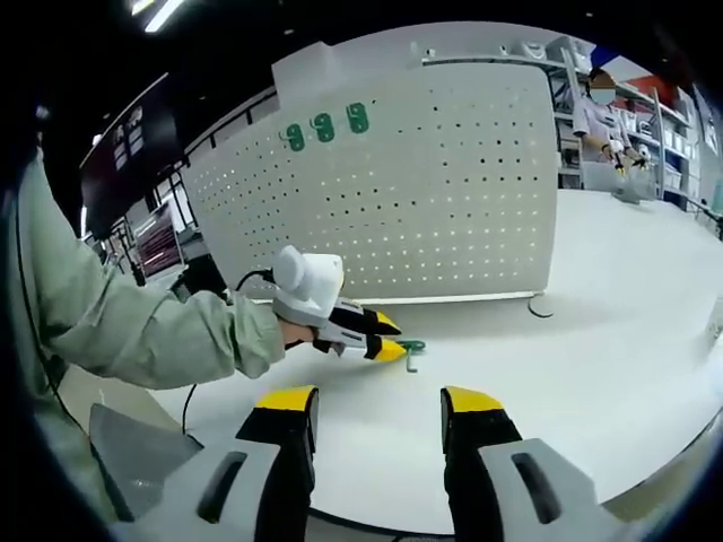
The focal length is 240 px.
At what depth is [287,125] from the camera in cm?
29.0

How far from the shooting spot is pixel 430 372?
0.289 metres

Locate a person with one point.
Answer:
(601, 107)

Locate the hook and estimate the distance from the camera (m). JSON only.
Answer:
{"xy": [410, 349], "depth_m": 0.321}

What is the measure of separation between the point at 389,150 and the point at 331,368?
31.6cm

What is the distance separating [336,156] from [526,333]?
0.378 metres

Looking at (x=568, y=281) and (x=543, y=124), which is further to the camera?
(x=568, y=281)

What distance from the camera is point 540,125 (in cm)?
21.1

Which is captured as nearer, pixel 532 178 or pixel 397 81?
pixel 397 81

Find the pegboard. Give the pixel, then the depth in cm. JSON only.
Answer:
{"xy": [429, 203], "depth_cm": 31.7}

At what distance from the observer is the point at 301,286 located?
21.4cm

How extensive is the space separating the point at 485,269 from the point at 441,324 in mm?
112

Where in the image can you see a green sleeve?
[124, 328]

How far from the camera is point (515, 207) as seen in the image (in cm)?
28.6

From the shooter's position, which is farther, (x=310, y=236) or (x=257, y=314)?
(x=310, y=236)

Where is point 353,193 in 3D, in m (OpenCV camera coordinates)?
(-0.034, -0.123, 0.334)

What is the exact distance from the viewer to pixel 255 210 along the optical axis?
0.389m

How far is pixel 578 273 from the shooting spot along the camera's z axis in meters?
0.361

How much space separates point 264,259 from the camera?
0.449 meters

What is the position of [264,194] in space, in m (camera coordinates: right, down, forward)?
(-0.194, -0.145, 0.367)

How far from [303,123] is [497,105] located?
270mm
